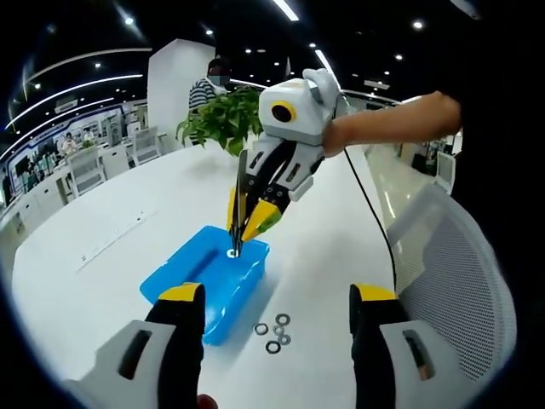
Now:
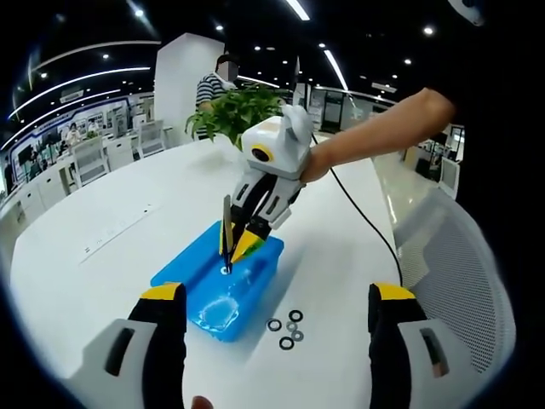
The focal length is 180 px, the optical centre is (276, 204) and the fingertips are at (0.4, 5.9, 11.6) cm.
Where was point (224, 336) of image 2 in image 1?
[210, 339]
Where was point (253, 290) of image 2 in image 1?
[240, 293]
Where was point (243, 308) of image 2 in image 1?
[230, 312]
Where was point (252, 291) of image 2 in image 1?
[239, 294]
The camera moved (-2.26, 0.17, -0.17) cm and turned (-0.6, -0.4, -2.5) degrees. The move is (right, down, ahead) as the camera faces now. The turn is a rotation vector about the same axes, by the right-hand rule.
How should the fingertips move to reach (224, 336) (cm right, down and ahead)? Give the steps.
Same point in image 1: (210, 339)
Lens distortion: too large to triangulate
Estimated depth ≈ 14.2 cm
Right of the camera ≈ -5.3 cm
Down from the camera ≈ 13.4 cm
Offset = (right, down, depth) − fingertips = (-5.3, 13.4, 14.2) − (0.4, 5.9, 11.6) = (-5.7, 7.5, 2.6) cm
Between the fingers? no
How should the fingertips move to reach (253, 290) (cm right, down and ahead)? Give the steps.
Same point in image 1: (240, 293)
Lens distortion: too large to triangulate
Estimated depth ≈ 19.5 cm
Right of the camera ≈ -2.7 cm
Down from the camera ≈ 10.2 cm
Offset = (right, down, depth) − fingertips = (-2.7, 10.2, 19.5) − (0.4, 5.9, 11.6) = (-3.1, 4.3, 7.9) cm
Between the fingers? no
